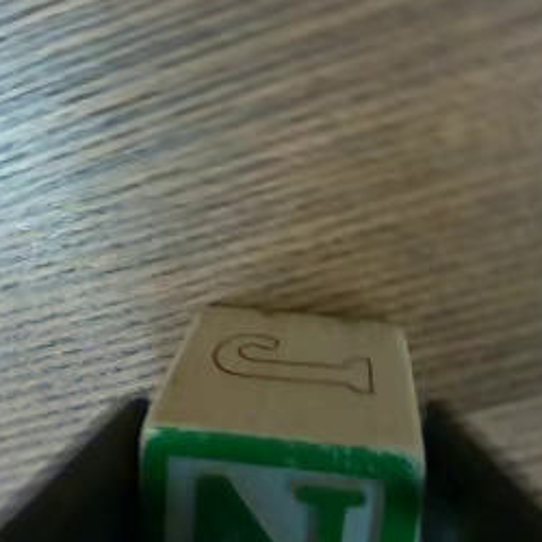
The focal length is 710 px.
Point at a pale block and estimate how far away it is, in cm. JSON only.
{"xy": [282, 454], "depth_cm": 7.2}
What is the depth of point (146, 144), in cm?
9.9
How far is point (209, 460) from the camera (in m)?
0.072
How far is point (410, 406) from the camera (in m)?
0.081
